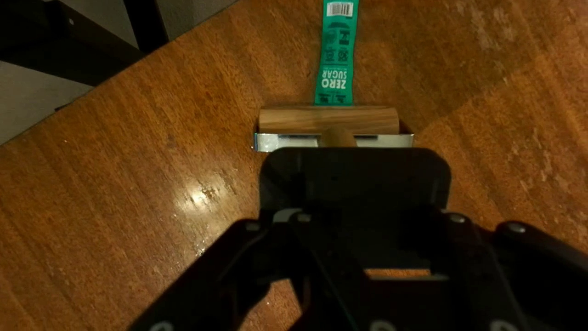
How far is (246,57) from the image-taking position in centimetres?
30.8

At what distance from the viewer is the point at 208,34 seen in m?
0.306

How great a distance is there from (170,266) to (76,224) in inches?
3.73

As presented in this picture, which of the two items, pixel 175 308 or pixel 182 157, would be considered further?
pixel 182 157

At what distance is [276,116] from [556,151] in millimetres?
275

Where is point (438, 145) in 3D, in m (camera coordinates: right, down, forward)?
(0.134, -0.020, 0.320)

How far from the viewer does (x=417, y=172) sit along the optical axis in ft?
0.468

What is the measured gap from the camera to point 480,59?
31.5 cm

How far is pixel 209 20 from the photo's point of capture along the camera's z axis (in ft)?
1.001

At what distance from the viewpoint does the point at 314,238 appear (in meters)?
0.106

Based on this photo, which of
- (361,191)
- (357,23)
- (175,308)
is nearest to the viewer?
(175,308)

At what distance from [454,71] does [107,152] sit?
1.083ft

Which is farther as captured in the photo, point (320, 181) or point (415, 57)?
point (415, 57)

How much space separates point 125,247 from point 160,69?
0.551ft

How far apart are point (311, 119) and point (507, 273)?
16.1 cm

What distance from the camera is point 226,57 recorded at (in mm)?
308

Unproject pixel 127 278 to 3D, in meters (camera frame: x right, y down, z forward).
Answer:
(-0.160, 0.106, 0.319)

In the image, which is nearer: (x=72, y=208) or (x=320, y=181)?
(x=320, y=181)

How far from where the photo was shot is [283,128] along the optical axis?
244 millimetres

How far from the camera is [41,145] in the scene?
30.7cm

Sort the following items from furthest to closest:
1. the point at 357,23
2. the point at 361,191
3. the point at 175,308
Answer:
1. the point at 357,23
2. the point at 361,191
3. the point at 175,308

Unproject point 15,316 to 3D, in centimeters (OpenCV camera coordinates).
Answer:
(-26.4, 14.1, 31.8)

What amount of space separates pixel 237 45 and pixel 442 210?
0.242 m
